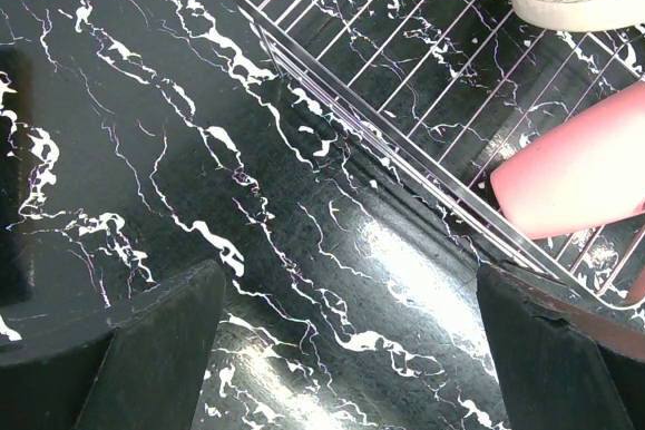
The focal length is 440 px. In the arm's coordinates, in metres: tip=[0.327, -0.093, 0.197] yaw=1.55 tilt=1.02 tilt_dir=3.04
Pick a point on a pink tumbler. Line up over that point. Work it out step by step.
Pink tumbler: at (593, 173)
Spot straight below the gripper: (321, 279)
Error right in the image ≈ 0.159 m
Error up in the image ≈ 0.065 m
Image right, in the arm's axes = (cos(yaw), sin(yaw)) = (cos(1.55), sin(1.55)) = (0.021, 1.000)
Image up, in the arm's axes = (-sin(yaw), cos(yaw)) = (-1.000, 0.021)
Move = error right × image right + error up × image up = 0.159 × (0.021, 1.000) + 0.065 × (-1.000, 0.021) = (-0.062, 0.160) m
Goal = tip + move = (0.327, -0.093) + (-0.062, 0.160) = (0.265, 0.067) m
Distance to move = √((-0.062)² + 0.160²) = 0.172 m
Lined up to begin with (within 0.02 m)? 0.172 ≥ 0.02, so no
